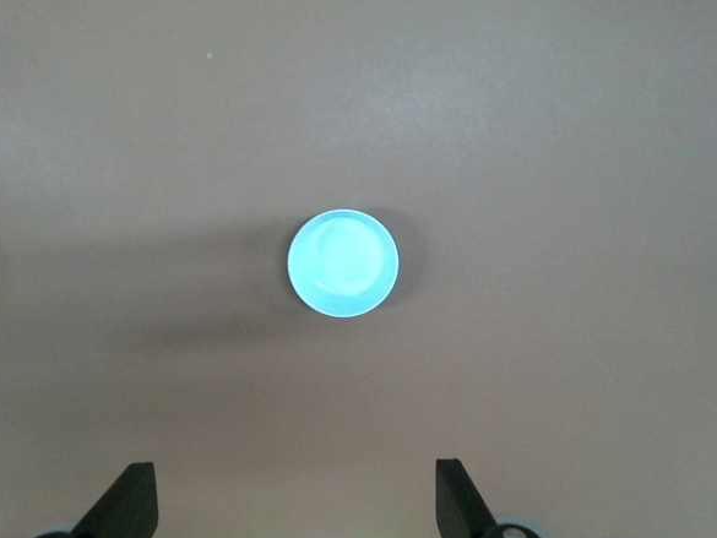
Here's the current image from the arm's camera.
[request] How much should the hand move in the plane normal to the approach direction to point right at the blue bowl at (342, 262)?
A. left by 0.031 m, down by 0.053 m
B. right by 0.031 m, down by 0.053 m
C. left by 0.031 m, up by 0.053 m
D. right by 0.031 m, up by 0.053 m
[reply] D
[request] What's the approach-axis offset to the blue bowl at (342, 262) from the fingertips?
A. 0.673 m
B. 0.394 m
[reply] B
